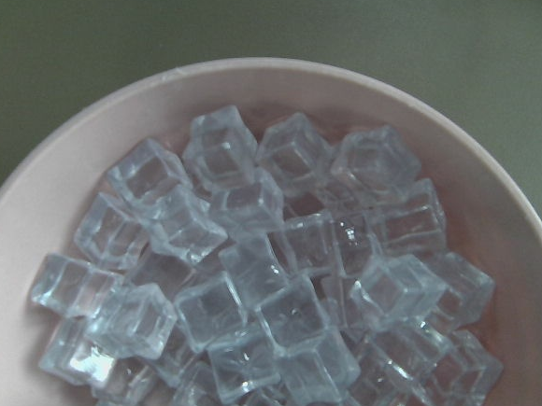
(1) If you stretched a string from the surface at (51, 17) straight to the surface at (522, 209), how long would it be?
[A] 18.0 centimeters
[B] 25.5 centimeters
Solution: B
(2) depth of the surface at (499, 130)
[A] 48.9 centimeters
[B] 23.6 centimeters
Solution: B
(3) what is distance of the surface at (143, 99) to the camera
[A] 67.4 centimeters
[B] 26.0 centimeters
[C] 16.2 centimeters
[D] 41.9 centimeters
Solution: C
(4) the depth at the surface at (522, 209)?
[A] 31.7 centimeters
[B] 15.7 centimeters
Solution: B
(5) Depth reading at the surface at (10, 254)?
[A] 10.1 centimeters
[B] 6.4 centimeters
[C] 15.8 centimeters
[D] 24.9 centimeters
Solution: C
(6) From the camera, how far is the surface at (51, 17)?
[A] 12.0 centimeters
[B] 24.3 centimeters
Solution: B
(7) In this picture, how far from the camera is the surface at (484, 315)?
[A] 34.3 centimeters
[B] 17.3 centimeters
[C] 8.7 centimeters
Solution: B
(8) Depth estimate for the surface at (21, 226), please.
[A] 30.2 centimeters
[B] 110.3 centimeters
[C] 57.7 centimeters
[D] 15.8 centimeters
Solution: D
